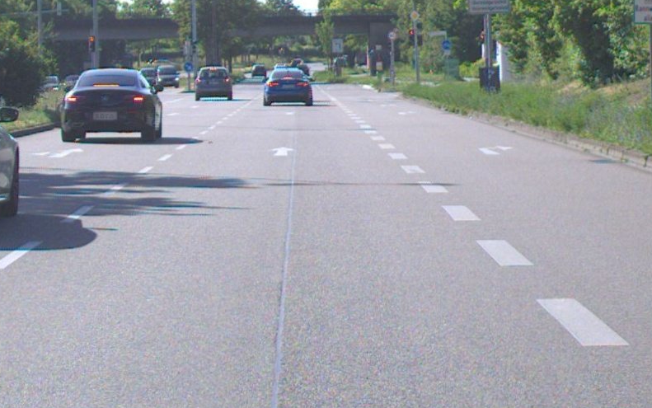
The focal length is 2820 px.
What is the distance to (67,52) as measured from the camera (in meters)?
74.8

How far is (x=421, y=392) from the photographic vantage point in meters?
13.3

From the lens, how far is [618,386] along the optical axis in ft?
44.2

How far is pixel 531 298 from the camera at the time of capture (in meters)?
18.4

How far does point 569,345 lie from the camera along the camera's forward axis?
50.4 feet

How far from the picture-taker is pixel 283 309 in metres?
17.9

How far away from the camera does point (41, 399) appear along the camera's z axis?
517 inches

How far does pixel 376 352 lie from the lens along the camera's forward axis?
49.7 feet

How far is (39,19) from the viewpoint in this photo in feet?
243
